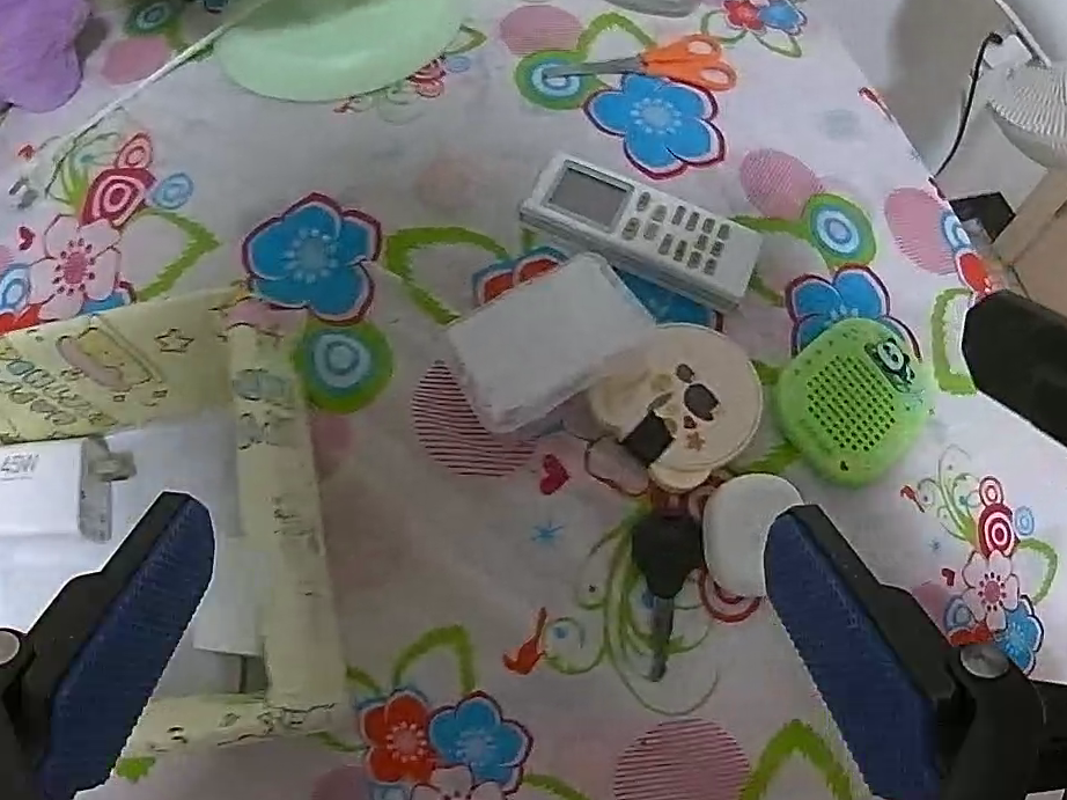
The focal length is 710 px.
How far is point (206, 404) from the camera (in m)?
0.29
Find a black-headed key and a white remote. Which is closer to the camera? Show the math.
Black-headed key: at (666, 542), depth ≈ 28.7 cm
White remote: at (640, 228), depth ≈ 34.9 cm
Depths: 28.7 < 34.9
Closer: black-headed key
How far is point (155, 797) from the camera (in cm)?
22.9
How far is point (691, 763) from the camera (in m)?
0.24
